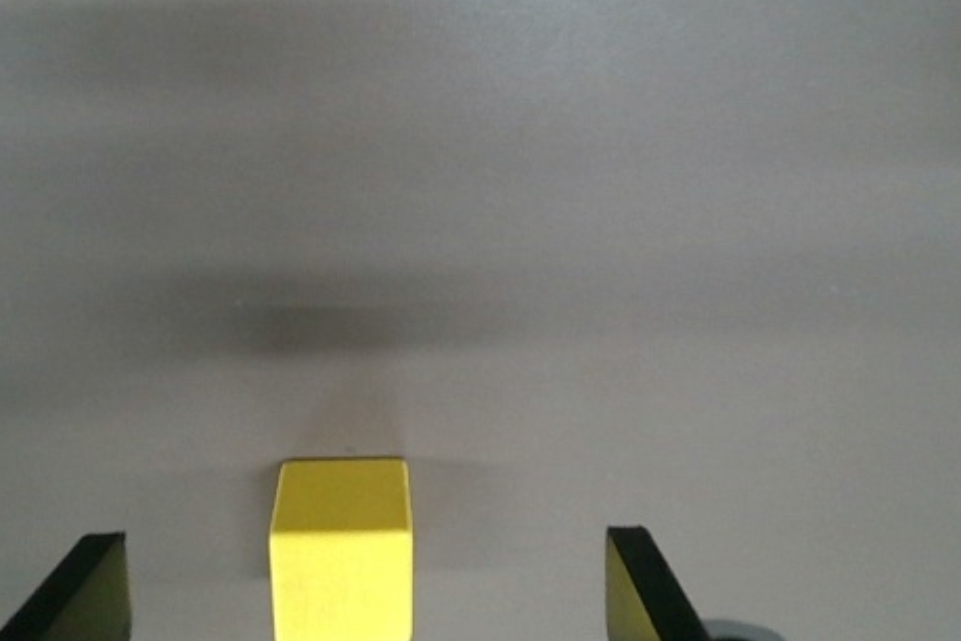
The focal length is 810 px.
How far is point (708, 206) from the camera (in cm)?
29.5
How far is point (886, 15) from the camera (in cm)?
27.8
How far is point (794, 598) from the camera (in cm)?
34.7
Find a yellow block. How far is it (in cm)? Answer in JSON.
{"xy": [340, 541], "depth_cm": 27.4}
